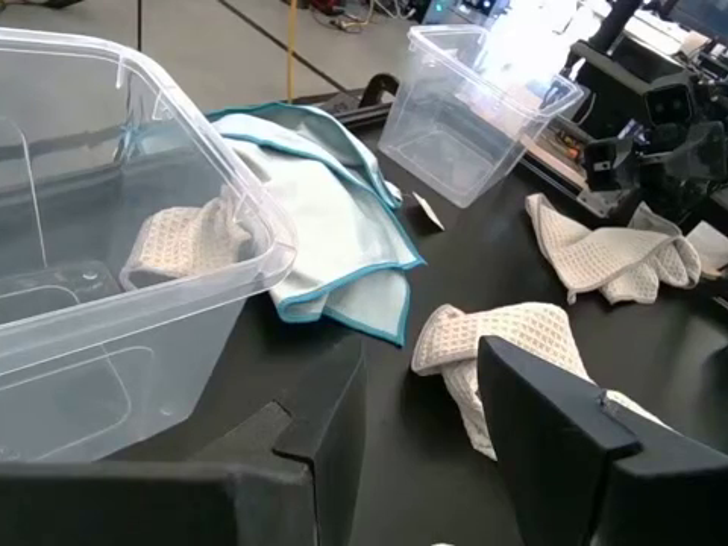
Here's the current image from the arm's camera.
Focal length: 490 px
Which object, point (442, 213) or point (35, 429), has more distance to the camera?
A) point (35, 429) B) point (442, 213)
B)
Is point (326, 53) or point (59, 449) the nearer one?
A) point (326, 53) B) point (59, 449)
B)
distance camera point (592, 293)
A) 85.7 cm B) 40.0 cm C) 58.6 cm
C)
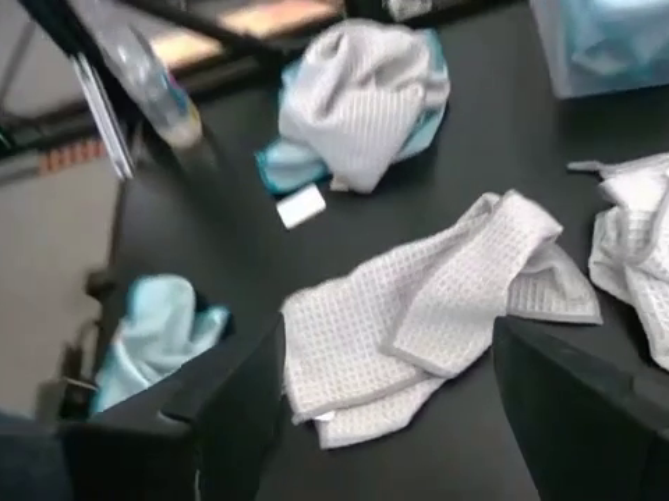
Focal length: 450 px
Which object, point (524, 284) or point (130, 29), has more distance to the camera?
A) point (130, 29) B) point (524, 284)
A)
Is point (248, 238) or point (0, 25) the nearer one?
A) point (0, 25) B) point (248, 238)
B)
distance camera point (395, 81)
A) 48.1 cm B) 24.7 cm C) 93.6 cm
A)
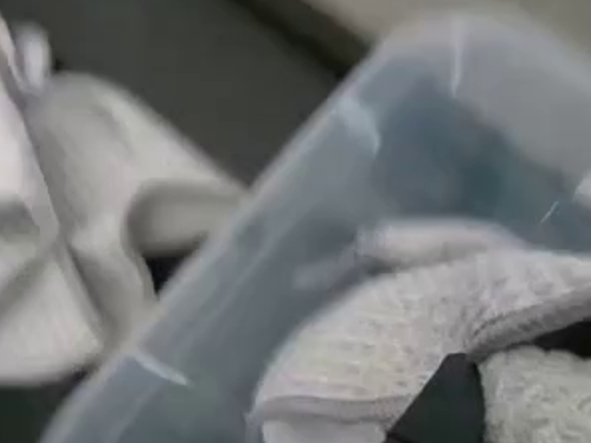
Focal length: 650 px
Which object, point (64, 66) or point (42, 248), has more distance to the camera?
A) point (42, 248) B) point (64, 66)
B)
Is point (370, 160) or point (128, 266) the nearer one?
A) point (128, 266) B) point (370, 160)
B)
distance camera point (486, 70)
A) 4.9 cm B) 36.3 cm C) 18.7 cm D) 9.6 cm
C)
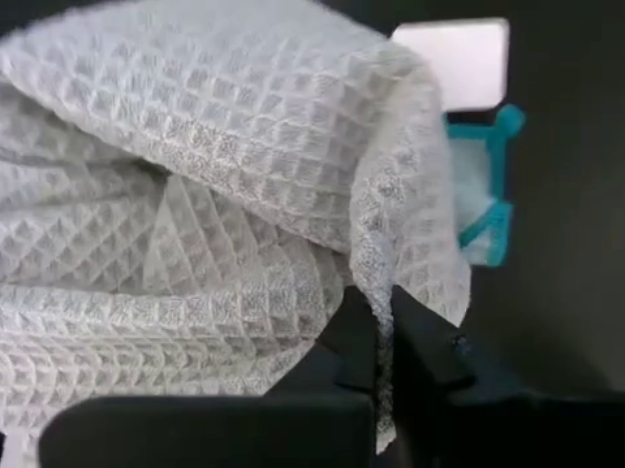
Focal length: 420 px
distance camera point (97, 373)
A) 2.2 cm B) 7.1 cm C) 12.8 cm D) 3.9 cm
C)
